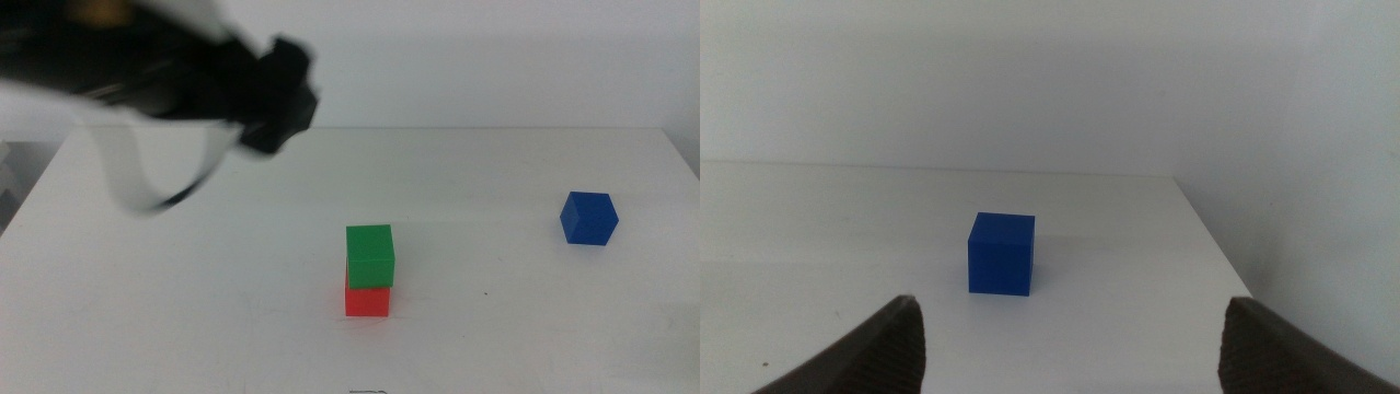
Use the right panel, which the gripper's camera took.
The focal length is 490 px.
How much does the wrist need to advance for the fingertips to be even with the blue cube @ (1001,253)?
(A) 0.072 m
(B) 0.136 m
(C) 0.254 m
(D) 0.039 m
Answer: C
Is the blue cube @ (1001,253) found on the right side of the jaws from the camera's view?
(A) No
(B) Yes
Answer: A
